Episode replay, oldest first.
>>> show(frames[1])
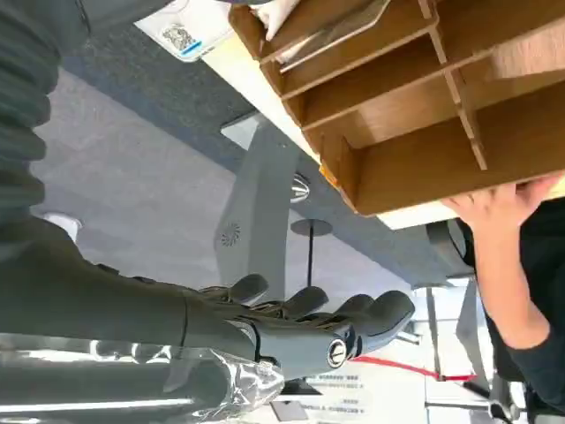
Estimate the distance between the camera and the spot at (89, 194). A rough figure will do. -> 2.3 m
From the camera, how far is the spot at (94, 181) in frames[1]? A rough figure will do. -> 2.2 m
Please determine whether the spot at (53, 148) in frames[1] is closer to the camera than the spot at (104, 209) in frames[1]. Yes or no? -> Yes
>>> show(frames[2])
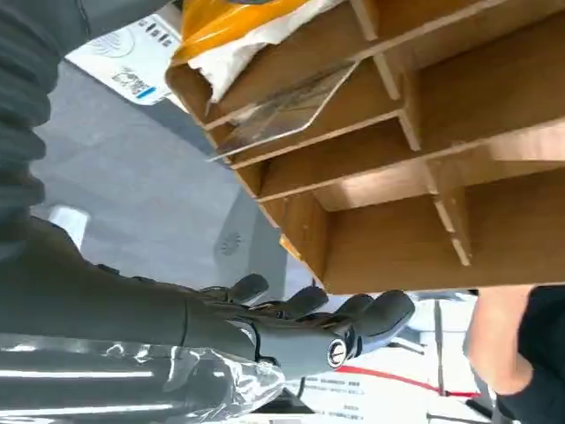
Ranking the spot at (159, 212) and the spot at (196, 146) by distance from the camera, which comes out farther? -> The spot at (159, 212)
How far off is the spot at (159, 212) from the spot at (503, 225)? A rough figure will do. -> 2.6 m
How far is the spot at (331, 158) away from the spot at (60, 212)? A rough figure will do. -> 2.9 m
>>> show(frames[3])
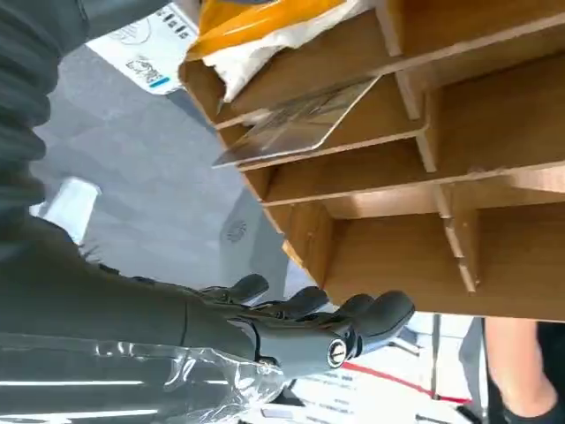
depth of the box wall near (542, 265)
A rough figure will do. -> 0.2 m
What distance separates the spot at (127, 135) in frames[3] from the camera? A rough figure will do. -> 2.0 m
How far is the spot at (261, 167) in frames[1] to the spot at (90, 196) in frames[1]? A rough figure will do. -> 1.4 m
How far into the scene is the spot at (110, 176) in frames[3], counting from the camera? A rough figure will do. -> 2.5 m
